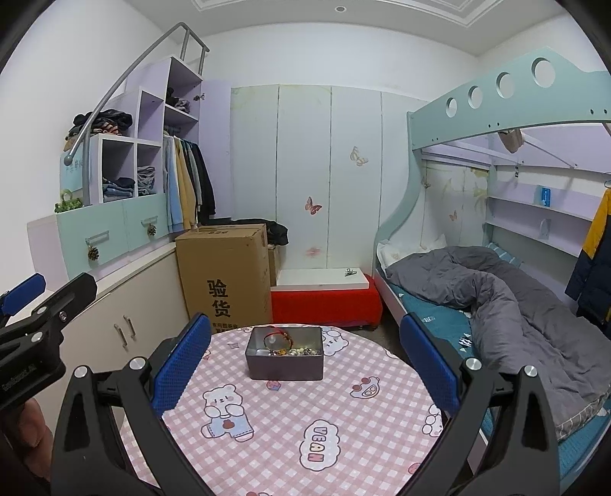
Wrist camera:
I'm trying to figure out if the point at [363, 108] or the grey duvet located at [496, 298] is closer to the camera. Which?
grey duvet located at [496, 298]
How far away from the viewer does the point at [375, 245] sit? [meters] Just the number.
1.798
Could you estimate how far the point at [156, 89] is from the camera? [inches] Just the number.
37.2
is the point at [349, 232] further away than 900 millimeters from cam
yes
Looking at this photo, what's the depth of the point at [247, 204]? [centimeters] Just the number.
173.2
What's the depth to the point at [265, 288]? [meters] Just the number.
1.273
